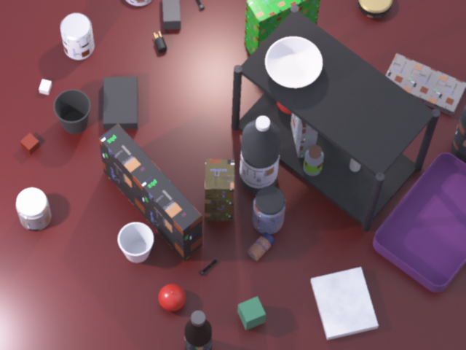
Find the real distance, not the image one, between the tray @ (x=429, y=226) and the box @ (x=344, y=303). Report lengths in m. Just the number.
0.29

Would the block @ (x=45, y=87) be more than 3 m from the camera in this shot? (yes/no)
Yes.

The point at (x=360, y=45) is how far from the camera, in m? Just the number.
3.78

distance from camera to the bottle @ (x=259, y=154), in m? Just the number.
3.40

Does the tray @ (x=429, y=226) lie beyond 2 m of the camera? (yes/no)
Yes.

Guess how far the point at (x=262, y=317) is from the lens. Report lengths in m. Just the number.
3.45

